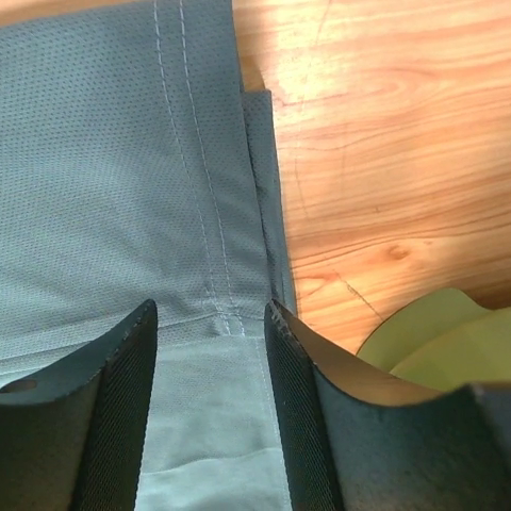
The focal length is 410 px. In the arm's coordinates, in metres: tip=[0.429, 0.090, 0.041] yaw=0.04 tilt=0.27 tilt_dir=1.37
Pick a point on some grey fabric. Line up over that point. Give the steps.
Grey fabric: pixel (78, 167)
Going straight down, the gripper lands at: (208, 275)
Gap right in the picture ≈ -0.042 m
Gap up in the picture ≈ 0.049 m
Picture right, in the arm's axes = (cos(yaw), sin(yaw)) = (cos(0.04), sin(0.04)) = (0.999, 0.040)
Picture up, in the arm's axes = (-sin(yaw), cos(yaw)) = (-0.040, 0.999)
Move = gap right · picture right + gap up · picture up = -0.042 · (0.999, 0.040) + 0.049 · (-0.040, 0.999) = (-0.044, 0.047) m
New position = tip + move = (0.429, 0.090) + (-0.044, 0.047) = (0.385, 0.137) m
Length of the move = √((-0.044)² + 0.047²) = 0.064 m
Lined up already (within 0.02 m)? 0.064 ≥ 0.02, so no
